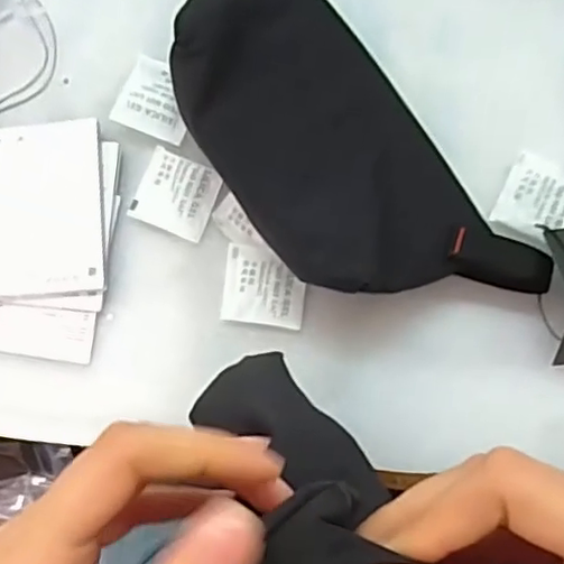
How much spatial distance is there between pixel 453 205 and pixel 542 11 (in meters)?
0.119

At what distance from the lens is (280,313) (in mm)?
358

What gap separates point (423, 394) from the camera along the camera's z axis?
0.340 meters

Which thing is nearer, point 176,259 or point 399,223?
point 399,223

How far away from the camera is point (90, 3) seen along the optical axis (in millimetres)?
398

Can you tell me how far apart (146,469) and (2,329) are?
23.5 cm

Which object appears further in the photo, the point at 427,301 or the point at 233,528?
the point at 427,301

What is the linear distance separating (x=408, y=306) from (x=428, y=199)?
0.183ft

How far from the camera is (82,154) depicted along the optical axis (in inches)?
14.99

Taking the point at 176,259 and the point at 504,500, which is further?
the point at 176,259

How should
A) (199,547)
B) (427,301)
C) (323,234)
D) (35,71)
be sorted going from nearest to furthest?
(199,547), (323,234), (427,301), (35,71)

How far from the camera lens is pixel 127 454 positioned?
17.7cm

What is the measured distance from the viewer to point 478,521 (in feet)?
0.535

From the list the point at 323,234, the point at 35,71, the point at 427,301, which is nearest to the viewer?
the point at 323,234

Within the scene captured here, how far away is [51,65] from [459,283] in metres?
0.253

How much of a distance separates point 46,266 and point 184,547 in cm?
25.0

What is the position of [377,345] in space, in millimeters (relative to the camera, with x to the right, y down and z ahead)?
(49, 33, 350)

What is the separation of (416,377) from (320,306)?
0.202ft

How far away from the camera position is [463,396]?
0.335 meters

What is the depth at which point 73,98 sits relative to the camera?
0.397m

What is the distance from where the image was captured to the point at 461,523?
165mm

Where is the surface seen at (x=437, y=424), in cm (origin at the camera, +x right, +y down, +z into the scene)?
(7.7, 7.1, 33.4)

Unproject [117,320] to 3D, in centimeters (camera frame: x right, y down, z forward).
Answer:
(-8.9, 2.1, 37.3)
